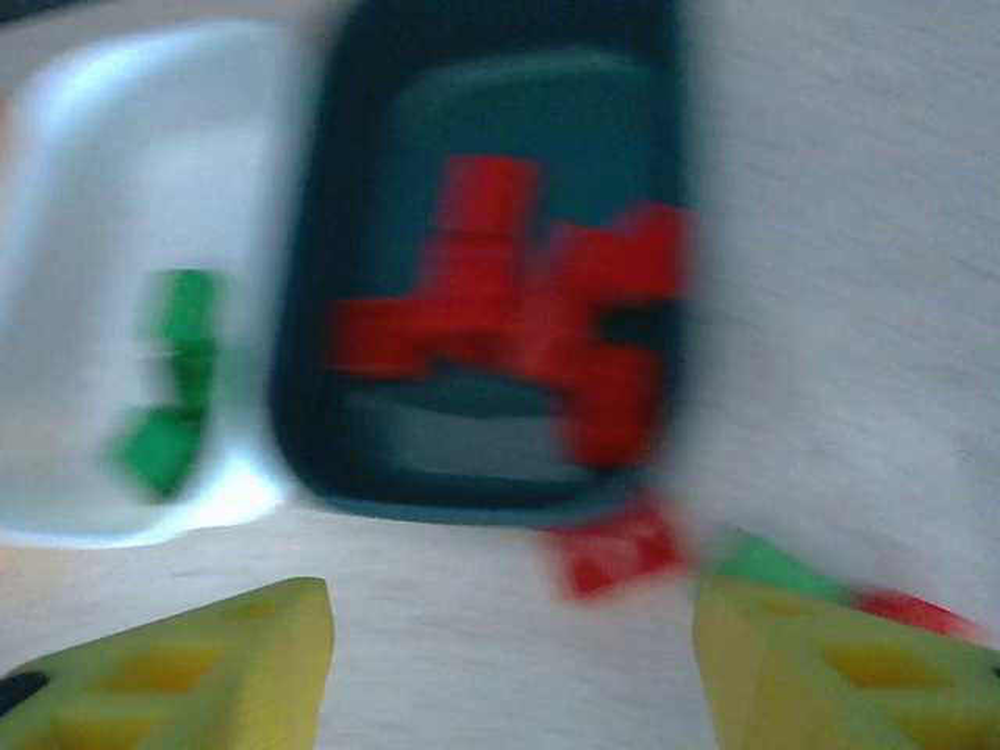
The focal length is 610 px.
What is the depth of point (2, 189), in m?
0.297
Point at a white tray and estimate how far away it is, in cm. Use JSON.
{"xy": [153, 141], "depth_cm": 34.7}
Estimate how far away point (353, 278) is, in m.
0.289
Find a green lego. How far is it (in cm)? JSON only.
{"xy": [158, 452], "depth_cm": 27.3}
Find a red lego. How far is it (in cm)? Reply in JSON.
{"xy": [491, 191], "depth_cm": 28.0}
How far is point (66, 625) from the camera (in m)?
0.301
